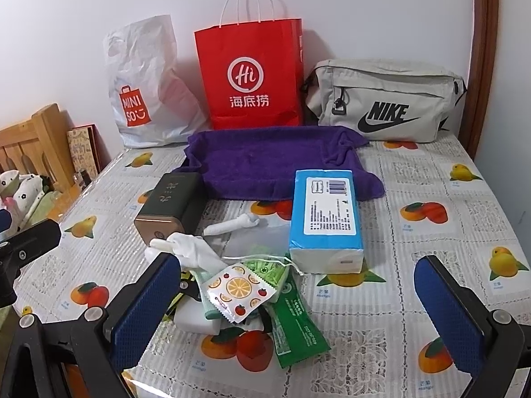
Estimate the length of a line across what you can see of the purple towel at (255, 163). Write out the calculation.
Real size ≈ 35.7 cm
Opposite edges: (182, 163), (361, 163)
Size in the image = 361 - 182 = 179 px
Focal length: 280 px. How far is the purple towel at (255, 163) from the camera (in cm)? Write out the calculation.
Depth = focal length × real size / size in the image = 280 × 35.7 / 179 = 55.8 cm
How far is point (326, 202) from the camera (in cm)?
37.5
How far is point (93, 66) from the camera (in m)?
0.70
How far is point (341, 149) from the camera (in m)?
0.53
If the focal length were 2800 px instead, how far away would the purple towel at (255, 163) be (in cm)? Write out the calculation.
Depth = focal length × real size / size in the image = 2800 × 35.7 / 179 = 558.4 cm
